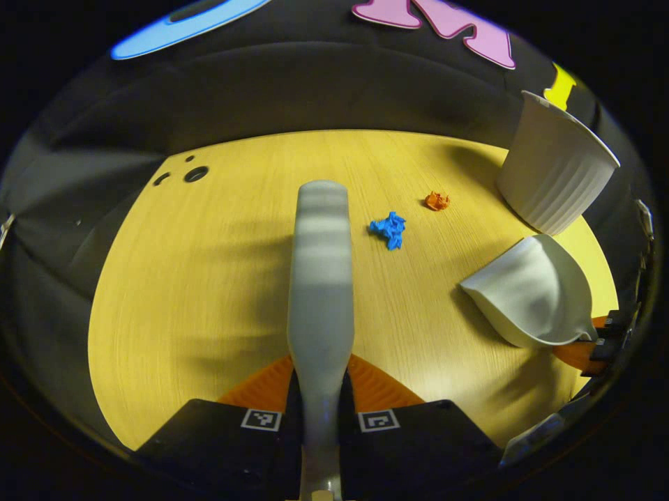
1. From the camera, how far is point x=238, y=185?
About 12.8 in.
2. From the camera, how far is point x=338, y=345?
About 4.1 in.
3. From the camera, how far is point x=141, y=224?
About 10.9 in.
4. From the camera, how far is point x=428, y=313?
About 8.4 in.
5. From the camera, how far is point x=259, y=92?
About 11.2 in.
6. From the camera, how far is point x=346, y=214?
About 5.7 in.
